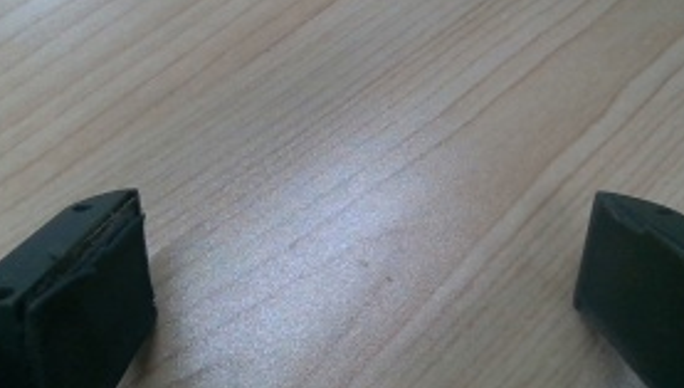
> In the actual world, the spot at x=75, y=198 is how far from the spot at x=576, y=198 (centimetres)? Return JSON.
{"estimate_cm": 10.6}
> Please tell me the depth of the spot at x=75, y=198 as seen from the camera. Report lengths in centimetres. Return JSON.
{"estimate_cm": 11.1}
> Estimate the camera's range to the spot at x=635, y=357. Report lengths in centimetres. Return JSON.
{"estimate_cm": 6.2}
